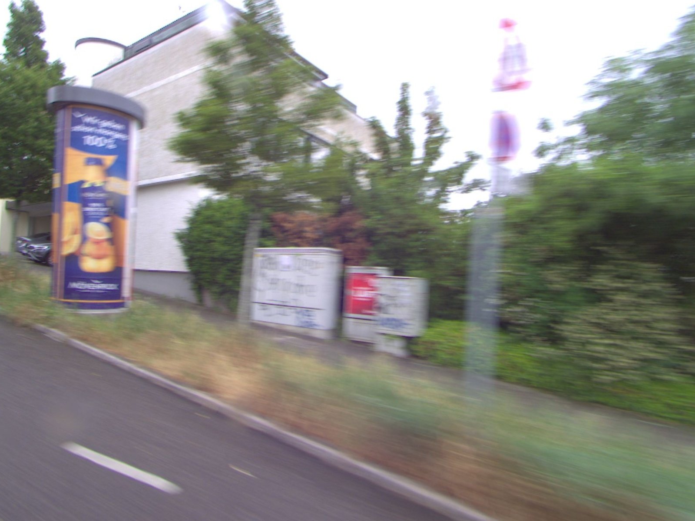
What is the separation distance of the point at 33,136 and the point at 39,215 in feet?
44.1

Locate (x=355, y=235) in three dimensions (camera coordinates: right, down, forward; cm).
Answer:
(16, -56, 1001)

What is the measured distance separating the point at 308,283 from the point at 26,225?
20.6 m

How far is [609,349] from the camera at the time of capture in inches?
248

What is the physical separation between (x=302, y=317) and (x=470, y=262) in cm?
357

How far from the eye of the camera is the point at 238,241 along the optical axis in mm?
10492

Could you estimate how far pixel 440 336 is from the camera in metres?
7.66

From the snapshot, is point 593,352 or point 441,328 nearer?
point 593,352

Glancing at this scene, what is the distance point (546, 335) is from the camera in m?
7.01

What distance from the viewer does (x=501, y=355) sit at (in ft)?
23.0

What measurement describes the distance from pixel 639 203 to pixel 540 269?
1641mm

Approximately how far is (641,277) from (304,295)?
5670mm

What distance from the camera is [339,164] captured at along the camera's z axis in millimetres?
5213

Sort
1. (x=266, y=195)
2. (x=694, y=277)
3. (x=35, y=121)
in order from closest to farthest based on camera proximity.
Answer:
(x=266, y=195) < (x=694, y=277) < (x=35, y=121)

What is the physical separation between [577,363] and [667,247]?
2296 millimetres

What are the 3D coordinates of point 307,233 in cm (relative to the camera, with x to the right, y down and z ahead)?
(-90, -57, 946)

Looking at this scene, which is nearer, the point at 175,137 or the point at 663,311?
the point at 175,137

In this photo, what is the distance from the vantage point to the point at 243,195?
5151mm

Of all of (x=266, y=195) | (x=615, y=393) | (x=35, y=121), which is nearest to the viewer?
(x=266, y=195)

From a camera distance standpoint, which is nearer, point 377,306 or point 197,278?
point 377,306

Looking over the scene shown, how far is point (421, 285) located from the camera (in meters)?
7.86

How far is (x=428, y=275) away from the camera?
7920 millimetres

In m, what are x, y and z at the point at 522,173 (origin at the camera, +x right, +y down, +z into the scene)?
(1.40, -0.67, 3.54)
